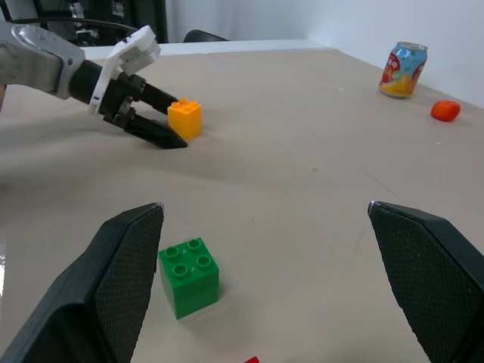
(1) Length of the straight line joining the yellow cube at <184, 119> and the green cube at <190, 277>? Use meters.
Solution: 0.221 m
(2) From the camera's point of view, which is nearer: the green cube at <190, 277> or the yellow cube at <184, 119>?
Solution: the green cube
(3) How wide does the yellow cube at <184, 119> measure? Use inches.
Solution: 1.6 in
